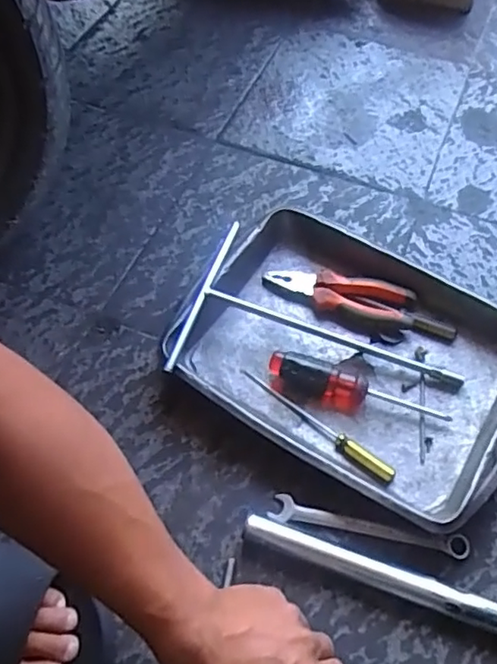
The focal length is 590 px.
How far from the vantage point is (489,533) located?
54.6cm

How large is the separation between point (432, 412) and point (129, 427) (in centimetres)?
30.9

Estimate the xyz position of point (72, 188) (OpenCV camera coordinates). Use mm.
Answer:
(-229, -192, 803)

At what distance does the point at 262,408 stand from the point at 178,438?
0.292 ft

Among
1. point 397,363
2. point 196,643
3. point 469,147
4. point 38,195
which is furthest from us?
point 469,147

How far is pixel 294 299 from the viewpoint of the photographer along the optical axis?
0.681 metres

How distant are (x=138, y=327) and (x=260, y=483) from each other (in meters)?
0.226

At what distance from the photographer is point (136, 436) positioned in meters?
0.627

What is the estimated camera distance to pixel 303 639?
0.459 m

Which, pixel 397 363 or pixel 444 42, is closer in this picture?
pixel 397 363

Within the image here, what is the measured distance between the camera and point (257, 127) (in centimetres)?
82.3

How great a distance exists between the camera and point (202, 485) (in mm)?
600

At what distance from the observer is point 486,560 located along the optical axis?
1.761 feet

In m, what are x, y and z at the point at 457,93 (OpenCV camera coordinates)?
(0.312, -0.357, 0.827)

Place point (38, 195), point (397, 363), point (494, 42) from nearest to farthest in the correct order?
point (397, 363), point (38, 195), point (494, 42)

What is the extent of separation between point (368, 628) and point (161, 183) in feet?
1.854

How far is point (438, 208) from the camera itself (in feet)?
2.412

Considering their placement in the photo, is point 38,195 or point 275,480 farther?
point 38,195

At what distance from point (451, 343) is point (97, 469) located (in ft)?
1.329

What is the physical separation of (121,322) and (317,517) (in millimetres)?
305

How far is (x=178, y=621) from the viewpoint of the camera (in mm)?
422

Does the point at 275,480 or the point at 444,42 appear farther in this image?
the point at 444,42

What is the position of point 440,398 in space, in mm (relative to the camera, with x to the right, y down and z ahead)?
(202, 69, 610)
